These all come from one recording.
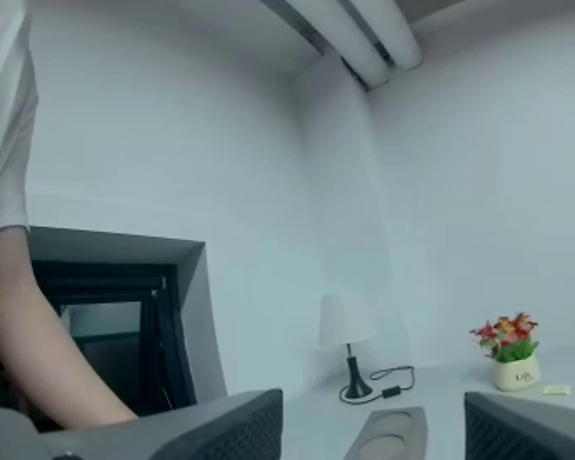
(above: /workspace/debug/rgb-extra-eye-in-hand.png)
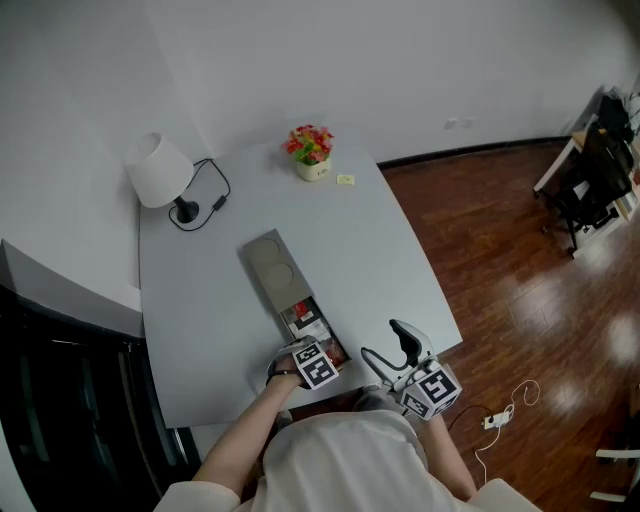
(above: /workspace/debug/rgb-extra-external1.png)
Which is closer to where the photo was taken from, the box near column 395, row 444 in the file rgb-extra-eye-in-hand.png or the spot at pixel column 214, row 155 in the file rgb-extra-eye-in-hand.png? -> The box near column 395, row 444 in the file rgb-extra-eye-in-hand.png
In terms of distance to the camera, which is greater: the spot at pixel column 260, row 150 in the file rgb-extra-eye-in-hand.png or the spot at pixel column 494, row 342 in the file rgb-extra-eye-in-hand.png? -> The spot at pixel column 260, row 150 in the file rgb-extra-eye-in-hand.png
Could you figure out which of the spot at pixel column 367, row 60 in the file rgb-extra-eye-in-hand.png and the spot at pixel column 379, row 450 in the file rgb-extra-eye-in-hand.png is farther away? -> The spot at pixel column 367, row 60 in the file rgb-extra-eye-in-hand.png
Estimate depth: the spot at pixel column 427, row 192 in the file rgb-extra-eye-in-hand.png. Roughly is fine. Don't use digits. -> One hundred eight centimetres
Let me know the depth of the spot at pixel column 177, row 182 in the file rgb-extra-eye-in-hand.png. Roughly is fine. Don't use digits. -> Ninety centimetres
